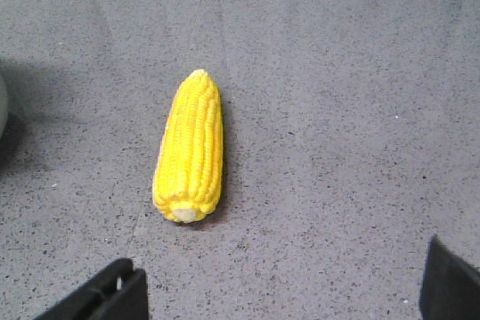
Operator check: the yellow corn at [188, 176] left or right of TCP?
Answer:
left
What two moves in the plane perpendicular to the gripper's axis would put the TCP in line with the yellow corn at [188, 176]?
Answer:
0.067 m left / 0.049 m down
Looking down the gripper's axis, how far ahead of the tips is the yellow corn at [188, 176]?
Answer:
0.201 m
